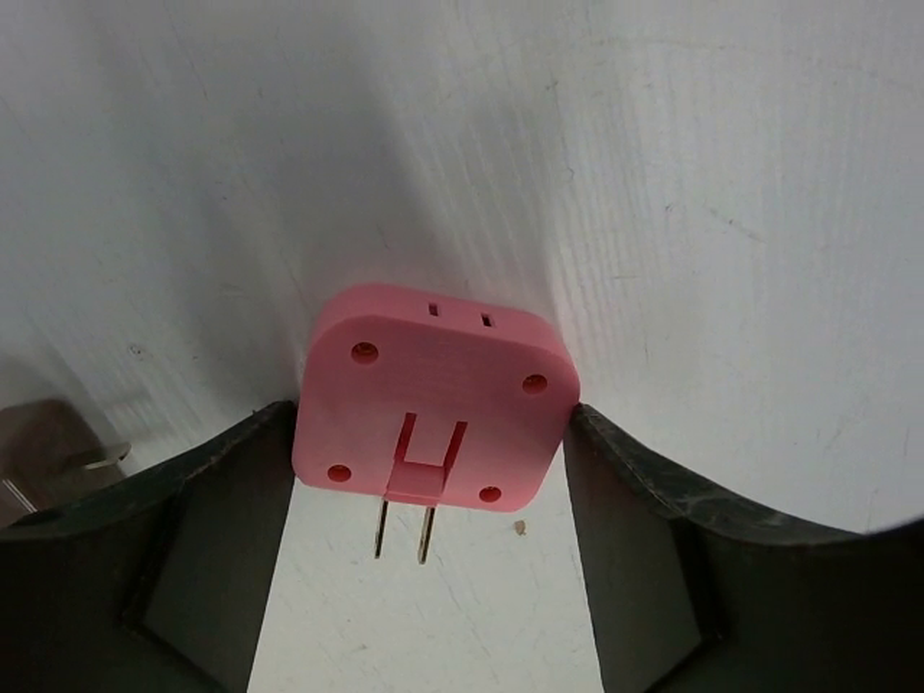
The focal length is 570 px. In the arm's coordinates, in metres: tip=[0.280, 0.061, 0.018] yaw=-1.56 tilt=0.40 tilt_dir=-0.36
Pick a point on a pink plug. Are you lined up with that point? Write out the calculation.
Pink plug: pixel (433, 383)
Going straight down, the gripper lands at: (430, 415)
Error right in the image ≈ 0.000 m
Error up in the image ≈ 0.018 m
Image right, in the arm's axes = (cos(yaw), sin(yaw)) = (cos(-1.56), sin(-1.56)) = (0.011, -1.000)
Image up, in the arm's axes = (-sin(yaw), cos(yaw)) = (1.000, 0.011)
Move = error right * image right + error up * image up = 0.000 * (0.011, -1.000) + 0.018 * (1.000, 0.011) = (0.018, 0.000) m
Goal = tip + move = (0.280, 0.061) + (0.018, 0.000) = (0.298, 0.061) m
Distance to move = sqrt(0.018^2 + 0.000^2) = 0.018 m
Lined up (within 0.02 m)? 0.018 < 0.02, so yes
